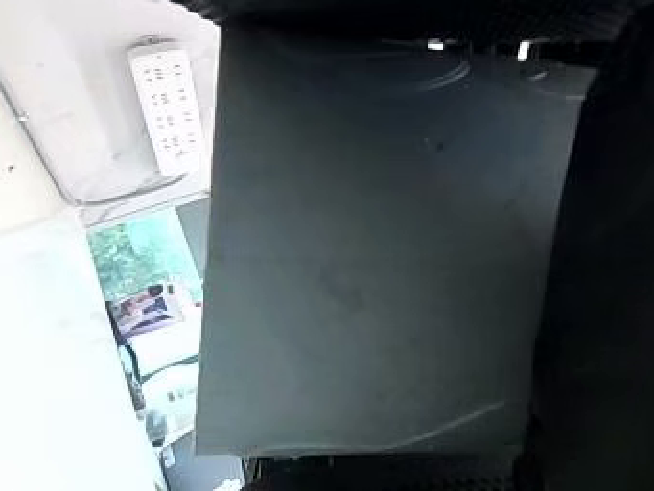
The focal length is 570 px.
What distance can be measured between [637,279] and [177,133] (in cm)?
90.7

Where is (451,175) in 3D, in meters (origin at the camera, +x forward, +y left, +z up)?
(0.081, -0.018, 0.010)

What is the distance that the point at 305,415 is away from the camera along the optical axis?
0.286 ft

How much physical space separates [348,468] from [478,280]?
3.5 centimetres

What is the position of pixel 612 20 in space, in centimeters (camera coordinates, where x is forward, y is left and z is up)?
(6.0, -3.3, 2.6)

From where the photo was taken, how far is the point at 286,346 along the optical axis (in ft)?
0.282

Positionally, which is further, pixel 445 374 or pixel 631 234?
pixel 445 374

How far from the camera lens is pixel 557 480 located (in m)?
0.070

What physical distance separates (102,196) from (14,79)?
0.834 ft

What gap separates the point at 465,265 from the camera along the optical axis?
0.267 feet

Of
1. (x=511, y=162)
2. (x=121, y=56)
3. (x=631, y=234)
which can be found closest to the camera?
(x=631, y=234)

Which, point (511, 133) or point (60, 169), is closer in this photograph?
point (511, 133)

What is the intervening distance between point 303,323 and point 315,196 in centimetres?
1.9

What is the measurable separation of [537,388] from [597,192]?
3.1cm

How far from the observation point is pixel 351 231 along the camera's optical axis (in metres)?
0.083

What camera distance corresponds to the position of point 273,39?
0.082m

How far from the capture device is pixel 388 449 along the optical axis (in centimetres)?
8.7

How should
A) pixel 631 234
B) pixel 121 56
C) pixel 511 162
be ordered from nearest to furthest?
pixel 631 234, pixel 511 162, pixel 121 56

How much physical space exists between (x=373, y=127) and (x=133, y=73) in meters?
0.796

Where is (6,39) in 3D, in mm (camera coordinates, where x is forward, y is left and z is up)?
(722, 375, 246)

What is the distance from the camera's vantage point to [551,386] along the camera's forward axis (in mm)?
73

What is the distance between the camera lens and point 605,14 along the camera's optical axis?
0.058m

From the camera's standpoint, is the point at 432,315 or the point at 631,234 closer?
the point at 631,234
